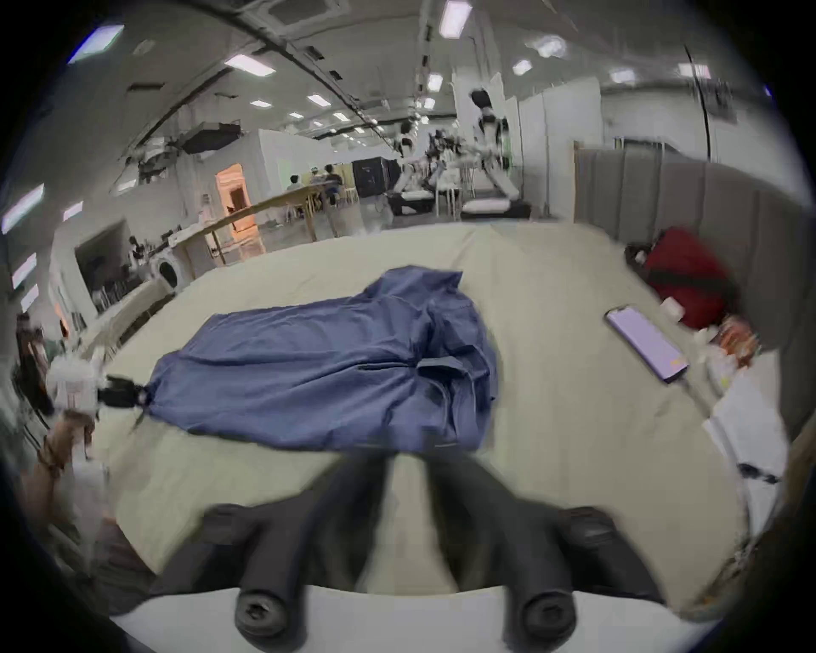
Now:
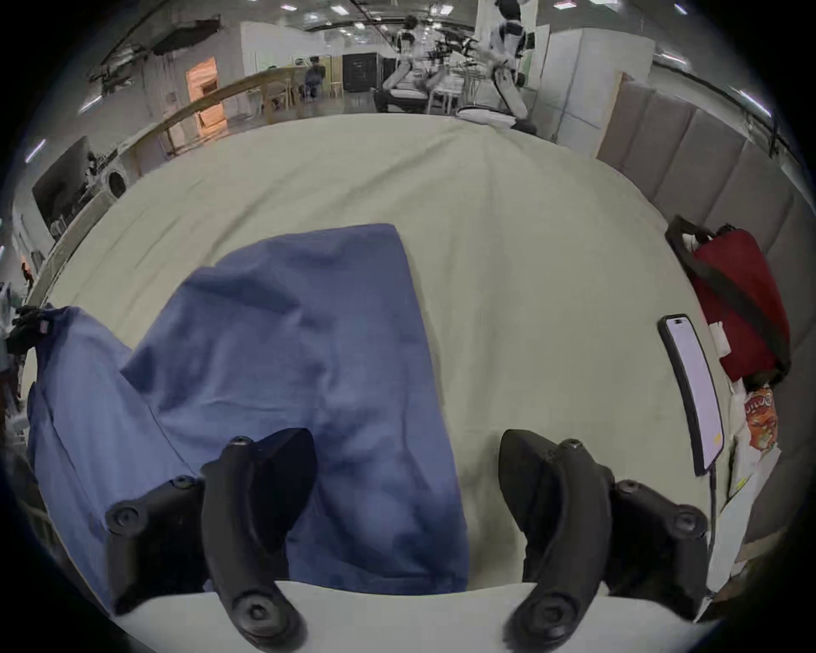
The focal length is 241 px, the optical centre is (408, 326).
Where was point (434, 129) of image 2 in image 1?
[454, 238]
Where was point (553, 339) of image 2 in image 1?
[533, 335]
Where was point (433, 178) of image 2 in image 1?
[465, 277]
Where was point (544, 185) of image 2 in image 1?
[528, 264]
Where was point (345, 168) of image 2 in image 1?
hidden
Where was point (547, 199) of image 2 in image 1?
[529, 273]
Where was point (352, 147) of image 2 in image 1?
[410, 262]
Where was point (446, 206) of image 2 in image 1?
[475, 292]
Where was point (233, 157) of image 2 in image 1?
[319, 267]
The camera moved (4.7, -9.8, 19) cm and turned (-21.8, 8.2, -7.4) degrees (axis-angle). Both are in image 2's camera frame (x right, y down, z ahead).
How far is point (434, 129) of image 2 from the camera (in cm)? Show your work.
In image 1: (454, 238)
Lens distortion: too large to triangulate
Estimated depth: about 39.3 cm
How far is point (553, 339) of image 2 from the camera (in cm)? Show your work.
In image 1: (533, 335)
Lens distortion: too large to triangulate
Estimated depth: about 13.2 cm
